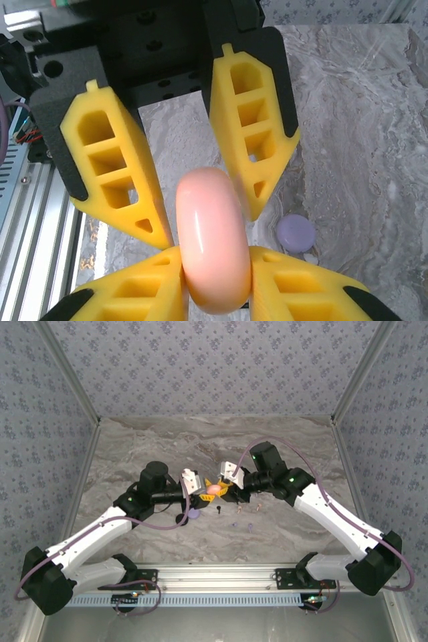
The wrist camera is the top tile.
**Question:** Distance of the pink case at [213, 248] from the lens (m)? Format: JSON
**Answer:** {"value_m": 0.074}

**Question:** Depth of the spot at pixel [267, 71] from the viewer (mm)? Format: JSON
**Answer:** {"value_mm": 97}

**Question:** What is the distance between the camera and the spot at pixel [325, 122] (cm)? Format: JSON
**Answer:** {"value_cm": 46.0}

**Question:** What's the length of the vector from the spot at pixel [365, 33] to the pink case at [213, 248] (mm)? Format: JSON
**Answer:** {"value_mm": 727}

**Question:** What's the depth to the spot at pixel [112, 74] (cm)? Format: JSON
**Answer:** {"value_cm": 10.1}

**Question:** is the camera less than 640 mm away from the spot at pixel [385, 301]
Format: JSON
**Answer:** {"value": true}

